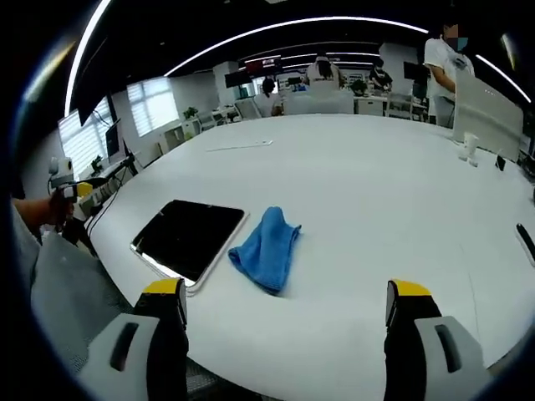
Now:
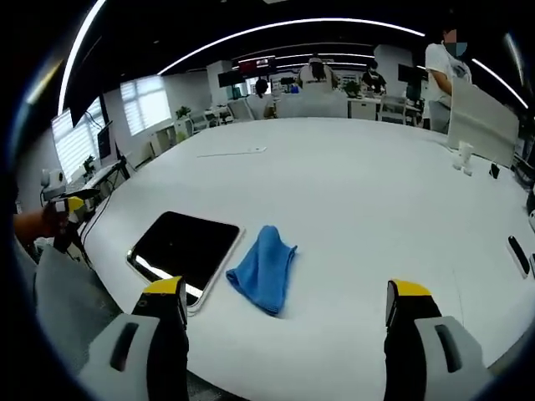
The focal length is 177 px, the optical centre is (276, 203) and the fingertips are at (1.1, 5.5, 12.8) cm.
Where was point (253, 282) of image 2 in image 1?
[255, 260]
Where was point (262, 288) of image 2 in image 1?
[263, 265]
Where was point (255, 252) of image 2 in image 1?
[258, 232]
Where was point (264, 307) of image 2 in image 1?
[265, 285]
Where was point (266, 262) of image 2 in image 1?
[269, 240]
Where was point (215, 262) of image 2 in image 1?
[217, 245]
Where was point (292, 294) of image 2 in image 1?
[295, 272]
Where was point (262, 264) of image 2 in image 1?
[264, 242]
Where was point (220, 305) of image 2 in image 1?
[221, 284]
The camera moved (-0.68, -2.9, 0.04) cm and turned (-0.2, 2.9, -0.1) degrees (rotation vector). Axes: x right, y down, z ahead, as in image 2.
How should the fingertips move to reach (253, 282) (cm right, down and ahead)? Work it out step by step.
In image 1: (255, 260)
Lens distortion: too large to triangulate
Depth ≈ 19.4 cm
Right of the camera ≈ -2.8 cm
Down from the camera ≈ 9.5 cm
From the fingertips = (right, down, depth) - fingertips = (-2.8, 9.5, 19.4) - (1.1, 5.5, 12.8) = (-3.9, 4.0, 6.6) cm
Between the fingers? no
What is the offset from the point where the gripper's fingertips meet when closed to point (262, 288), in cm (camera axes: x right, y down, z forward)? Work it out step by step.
In image 1: (263, 265)
Lens distortion: too large to triangulate
Depth ≈ 18.2 cm
Right of the camera ≈ -1.7 cm
Down from the camera ≈ 9.6 cm
From the fingertips = (right, down, depth) - fingertips = (-1.7, 9.6, 18.2) - (1.1, 5.5, 12.8) = (-2.8, 4.1, 5.4) cm
Between the fingers? no
